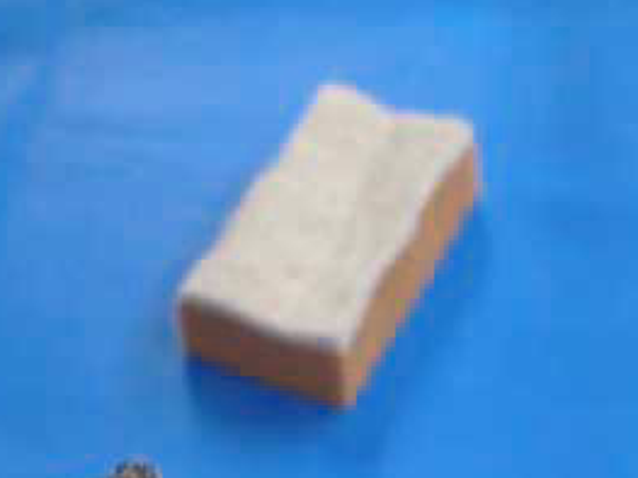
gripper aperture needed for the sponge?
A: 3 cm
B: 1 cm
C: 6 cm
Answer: C
